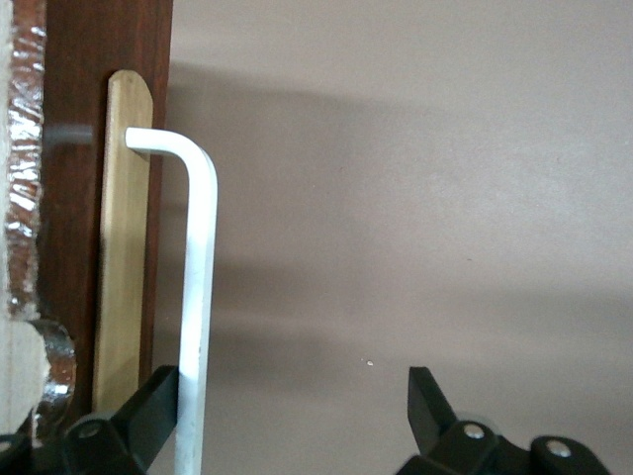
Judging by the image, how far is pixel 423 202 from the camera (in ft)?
0.923

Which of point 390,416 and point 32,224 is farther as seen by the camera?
point 390,416

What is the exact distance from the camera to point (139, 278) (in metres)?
0.149

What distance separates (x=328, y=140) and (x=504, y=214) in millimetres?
140

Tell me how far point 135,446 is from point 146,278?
8.0 cm

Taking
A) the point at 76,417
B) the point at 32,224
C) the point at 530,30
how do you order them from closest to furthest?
the point at 32,224 → the point at 76,417 → the point at 530,30

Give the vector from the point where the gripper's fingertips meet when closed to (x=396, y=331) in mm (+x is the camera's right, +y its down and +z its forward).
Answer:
(67, 4, 121)

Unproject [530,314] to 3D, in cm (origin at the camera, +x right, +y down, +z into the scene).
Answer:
(15.5, 5.3, 28.0)

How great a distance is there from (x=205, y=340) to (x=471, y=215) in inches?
8.41

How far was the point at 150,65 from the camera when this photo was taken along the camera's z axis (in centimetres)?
15.5

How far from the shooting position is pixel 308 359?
290 millimetres

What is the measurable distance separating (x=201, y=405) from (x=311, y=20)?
265mm

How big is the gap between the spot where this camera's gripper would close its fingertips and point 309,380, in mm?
134

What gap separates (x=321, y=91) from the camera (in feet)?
0.926

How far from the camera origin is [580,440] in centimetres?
28.2

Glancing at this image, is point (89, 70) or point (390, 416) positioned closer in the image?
point (89, 70)

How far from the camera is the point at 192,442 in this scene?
143 mm

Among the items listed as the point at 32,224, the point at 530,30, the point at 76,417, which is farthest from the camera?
the point at 530,30

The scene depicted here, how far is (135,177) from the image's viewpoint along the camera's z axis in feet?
0.469

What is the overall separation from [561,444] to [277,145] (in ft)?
0.801

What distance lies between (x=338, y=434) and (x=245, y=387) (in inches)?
3.14

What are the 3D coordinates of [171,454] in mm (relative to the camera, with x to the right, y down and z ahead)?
(-117, 168, 301)

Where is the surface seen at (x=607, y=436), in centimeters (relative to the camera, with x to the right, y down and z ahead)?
(21.2, 14.4, 28.0)

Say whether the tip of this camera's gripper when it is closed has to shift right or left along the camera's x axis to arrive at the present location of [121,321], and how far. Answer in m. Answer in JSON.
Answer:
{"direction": "left", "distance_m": 0.062}

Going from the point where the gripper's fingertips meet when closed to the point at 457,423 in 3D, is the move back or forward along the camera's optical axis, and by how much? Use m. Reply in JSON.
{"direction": "back", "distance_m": 0.052}

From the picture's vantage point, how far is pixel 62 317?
0.115 meters

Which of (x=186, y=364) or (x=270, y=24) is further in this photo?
(x=270, y=24)
